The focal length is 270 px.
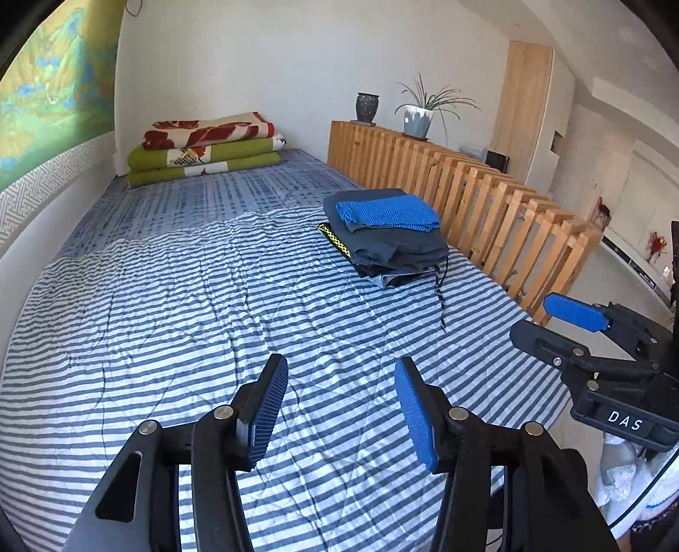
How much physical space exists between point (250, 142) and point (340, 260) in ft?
3.34

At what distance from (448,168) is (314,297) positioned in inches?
23.37

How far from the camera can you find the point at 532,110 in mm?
2201

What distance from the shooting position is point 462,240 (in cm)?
78.2

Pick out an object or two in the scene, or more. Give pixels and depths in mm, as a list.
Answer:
- blue striped garment (387, 211): 590 mm

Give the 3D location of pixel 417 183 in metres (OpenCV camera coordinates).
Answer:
(0.283, -0.339, 0.912)

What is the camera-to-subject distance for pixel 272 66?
1375 mm

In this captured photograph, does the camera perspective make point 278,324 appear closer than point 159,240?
Yes

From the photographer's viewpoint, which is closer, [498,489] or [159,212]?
[498,489]

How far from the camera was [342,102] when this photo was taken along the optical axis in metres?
1.75

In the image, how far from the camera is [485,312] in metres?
0.58

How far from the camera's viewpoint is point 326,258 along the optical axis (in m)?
0.68

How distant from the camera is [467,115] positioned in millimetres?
2360

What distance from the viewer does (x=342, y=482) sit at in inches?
10.97

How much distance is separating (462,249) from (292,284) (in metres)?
0.54

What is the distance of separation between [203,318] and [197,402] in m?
0.18

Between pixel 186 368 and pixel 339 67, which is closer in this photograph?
pixel 186 368

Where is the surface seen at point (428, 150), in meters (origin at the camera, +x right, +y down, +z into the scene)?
(0.306, -0.435, 0.821)
